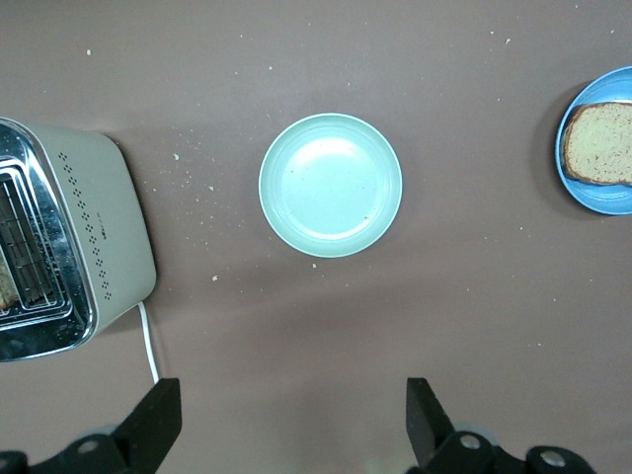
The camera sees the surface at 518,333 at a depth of 59.8 centimetres.
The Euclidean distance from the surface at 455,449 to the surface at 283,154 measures 47.5 centimetres.
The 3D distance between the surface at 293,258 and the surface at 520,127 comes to 37.5 centimetres.
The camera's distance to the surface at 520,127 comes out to 53.8 centimetres.
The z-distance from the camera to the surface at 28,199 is 37.3 centimetres.
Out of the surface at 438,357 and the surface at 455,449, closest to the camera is the surface at 455,449.
